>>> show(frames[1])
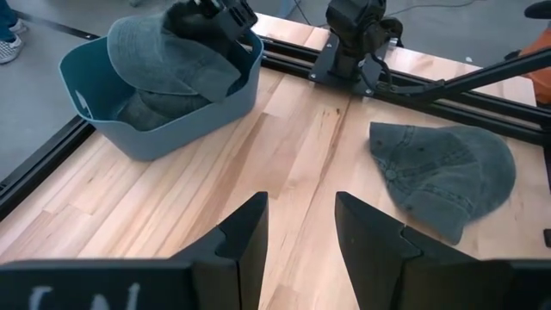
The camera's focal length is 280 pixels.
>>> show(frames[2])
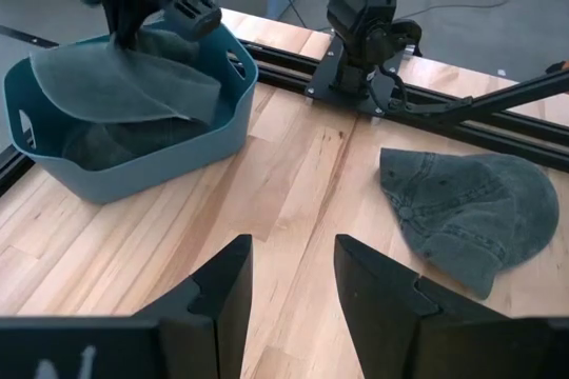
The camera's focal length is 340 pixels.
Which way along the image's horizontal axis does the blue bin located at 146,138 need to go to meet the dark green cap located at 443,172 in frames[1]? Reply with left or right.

right

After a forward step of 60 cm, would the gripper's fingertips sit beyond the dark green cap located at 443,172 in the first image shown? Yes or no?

yes

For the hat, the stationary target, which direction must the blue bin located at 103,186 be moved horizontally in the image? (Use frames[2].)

right

